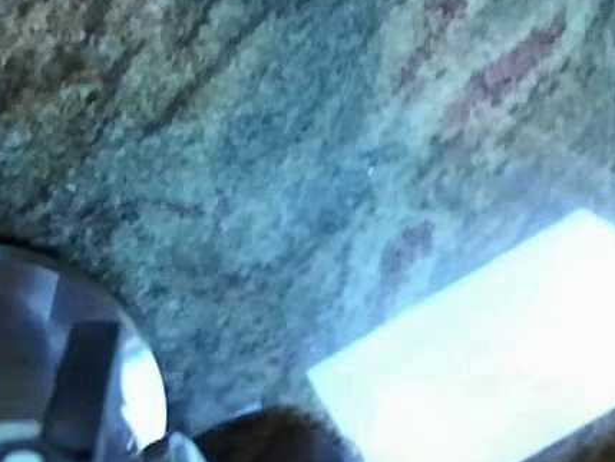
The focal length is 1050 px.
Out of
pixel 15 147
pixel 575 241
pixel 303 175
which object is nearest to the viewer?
pixel 15 147

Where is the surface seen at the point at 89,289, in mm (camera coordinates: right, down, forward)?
(-109, 29, 517)

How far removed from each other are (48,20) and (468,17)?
211 millimetres

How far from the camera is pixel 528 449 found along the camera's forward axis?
65.8 cm

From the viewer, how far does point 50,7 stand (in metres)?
0.487

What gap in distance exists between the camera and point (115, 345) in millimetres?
149

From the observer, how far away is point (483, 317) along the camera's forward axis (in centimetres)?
61.4

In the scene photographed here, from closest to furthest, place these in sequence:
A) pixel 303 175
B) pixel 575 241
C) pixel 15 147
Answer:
pixel 15 147 < pixel 303 175 < pixel 575 241

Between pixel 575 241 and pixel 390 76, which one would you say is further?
pixel 575 241

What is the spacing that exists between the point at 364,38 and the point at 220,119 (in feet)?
0.273

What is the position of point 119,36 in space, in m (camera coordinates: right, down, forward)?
(-0.091, -0.094, 0.500)

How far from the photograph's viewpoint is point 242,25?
51.5cm

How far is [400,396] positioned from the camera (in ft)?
2.027

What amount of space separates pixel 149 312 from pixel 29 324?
0.097 metres

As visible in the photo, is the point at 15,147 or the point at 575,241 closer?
the point at 15,147

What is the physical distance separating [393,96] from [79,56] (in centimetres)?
16.2

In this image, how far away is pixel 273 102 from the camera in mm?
533

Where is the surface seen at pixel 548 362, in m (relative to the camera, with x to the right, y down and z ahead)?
(0.141, 0.078, 0.638)

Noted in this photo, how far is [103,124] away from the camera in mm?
513

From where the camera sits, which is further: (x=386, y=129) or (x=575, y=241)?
(x=575, y=241)

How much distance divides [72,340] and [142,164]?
390mm

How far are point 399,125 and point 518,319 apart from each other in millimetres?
144

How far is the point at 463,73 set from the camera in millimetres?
557
